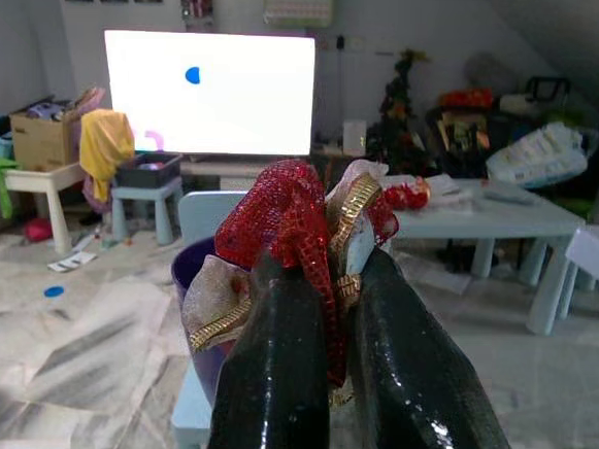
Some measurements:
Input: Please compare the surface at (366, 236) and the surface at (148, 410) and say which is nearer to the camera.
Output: The surface at (366, 236)
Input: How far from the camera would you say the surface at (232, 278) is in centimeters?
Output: 11.4 cm
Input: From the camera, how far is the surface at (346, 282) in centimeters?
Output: 7.5 cm
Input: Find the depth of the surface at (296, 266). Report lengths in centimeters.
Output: 7.8 cm
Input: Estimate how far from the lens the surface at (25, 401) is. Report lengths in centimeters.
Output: 115.4 cm
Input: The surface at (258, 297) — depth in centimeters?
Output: 7.3 cm
